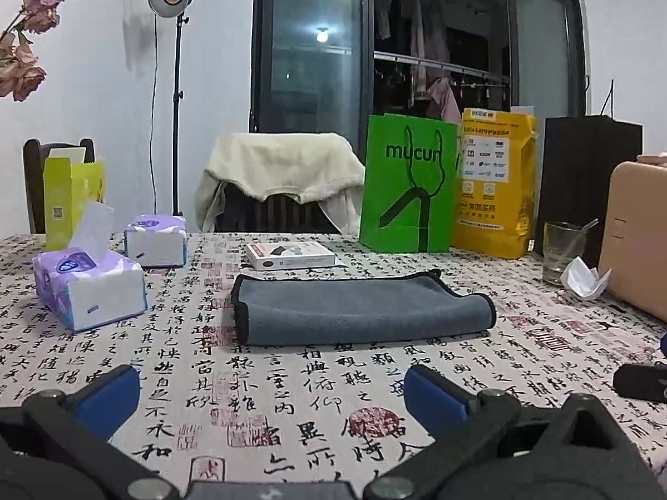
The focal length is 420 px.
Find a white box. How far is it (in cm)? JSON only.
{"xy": [290, 256], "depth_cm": 66.3}
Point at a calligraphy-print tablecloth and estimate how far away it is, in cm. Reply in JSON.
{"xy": [264, 396], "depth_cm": 32.2}
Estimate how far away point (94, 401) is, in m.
0.105
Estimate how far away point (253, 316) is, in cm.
39.7
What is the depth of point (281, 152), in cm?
157.2
